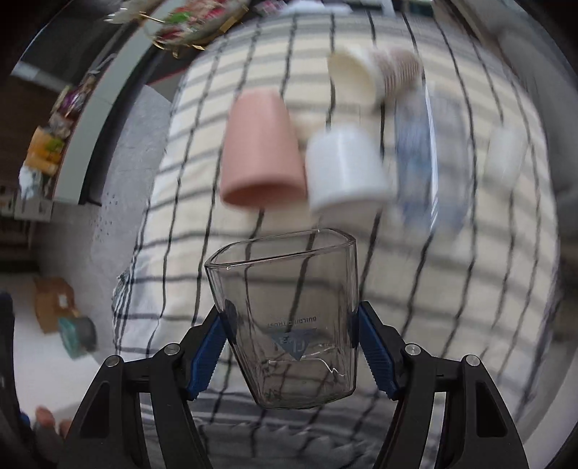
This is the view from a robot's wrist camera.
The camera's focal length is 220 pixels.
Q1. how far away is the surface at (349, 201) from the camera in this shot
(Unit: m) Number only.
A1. 0.150

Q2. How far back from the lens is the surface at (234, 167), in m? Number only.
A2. 0.156

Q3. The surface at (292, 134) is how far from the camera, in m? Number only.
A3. 0.176

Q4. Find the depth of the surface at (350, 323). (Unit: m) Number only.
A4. 0.097

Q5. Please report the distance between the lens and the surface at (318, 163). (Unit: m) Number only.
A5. 0.154

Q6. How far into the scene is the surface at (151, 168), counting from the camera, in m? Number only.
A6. 0.895

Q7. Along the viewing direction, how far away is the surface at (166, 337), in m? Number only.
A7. 0.242

